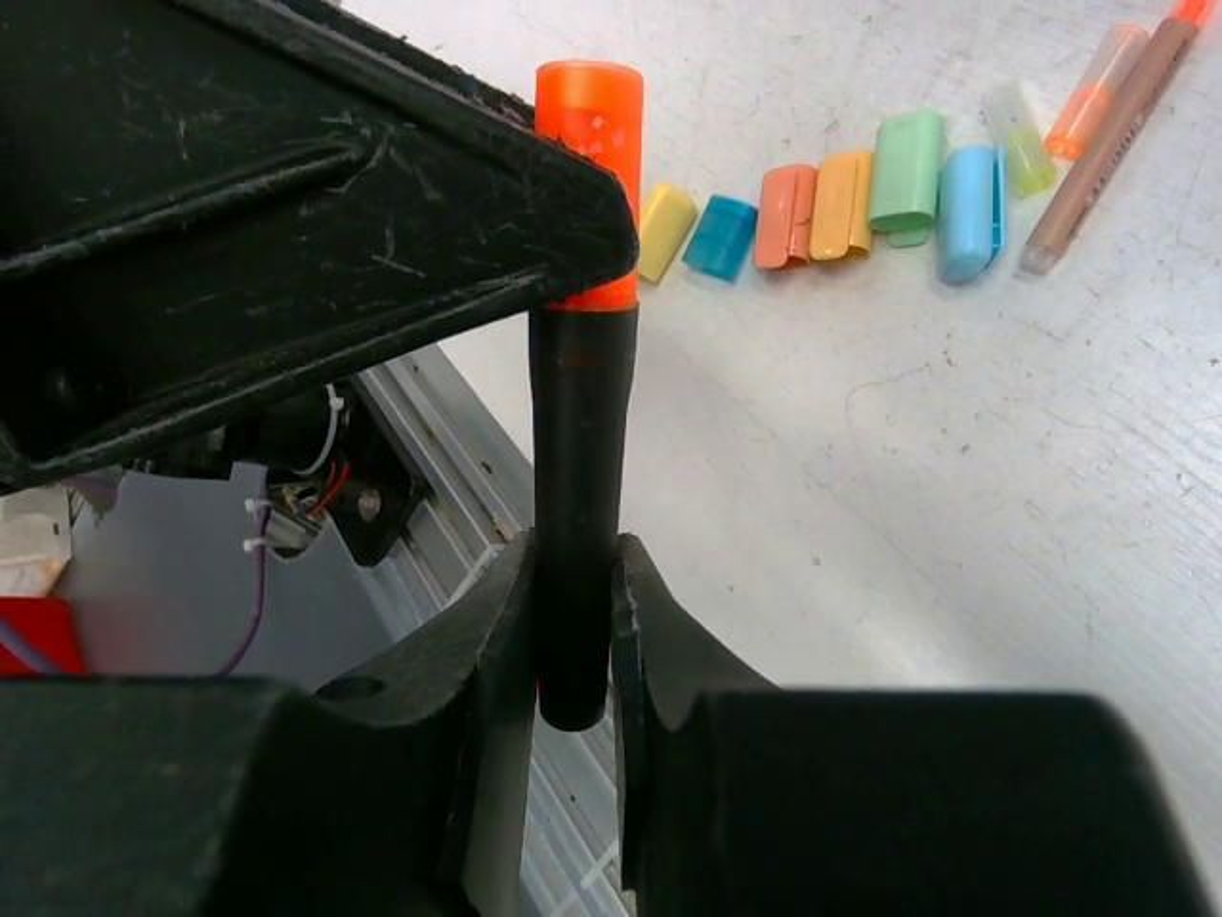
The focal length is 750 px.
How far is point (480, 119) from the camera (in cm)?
8.8
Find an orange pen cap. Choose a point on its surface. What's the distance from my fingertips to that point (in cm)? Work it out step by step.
Where the fingertips would meet: pixel (579, 553), depth ≈ 14.9 cm
Orange pen cap: pixel (787, 191), depth ≈ 29.2 cm
Forward = object depth - fingertip depth = 29.2 - 14.9 = 14.3 cm
Right of the fingertips ≈ 7.5 cm
Down from the fingertips ≈ -12.5 cm
Distance = sqrt(forward^2 + right^2 + down^2) = sqrt(14.3^2 + 7.5^2 + (-12.5)^2) = 20.4 cm
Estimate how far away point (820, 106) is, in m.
0.31
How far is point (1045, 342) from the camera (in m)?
0.24
